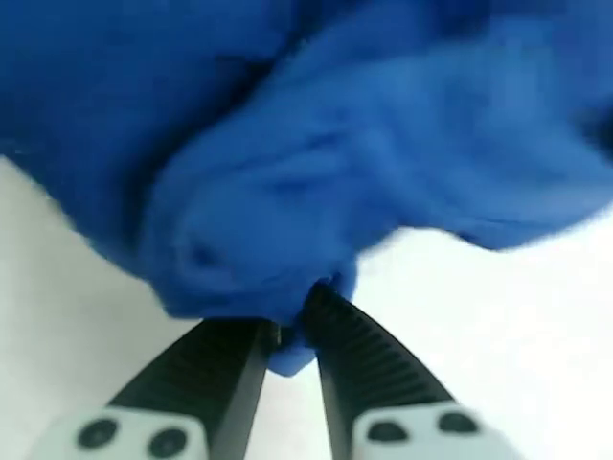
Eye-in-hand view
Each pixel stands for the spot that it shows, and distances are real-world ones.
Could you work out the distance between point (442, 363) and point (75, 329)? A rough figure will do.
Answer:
It comes to 12 cm.
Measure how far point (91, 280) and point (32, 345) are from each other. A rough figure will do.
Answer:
About 4 cm apart.
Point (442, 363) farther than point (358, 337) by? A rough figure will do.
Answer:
About 4 cm further away.
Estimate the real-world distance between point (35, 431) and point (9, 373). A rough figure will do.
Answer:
It comes to 3 cm.
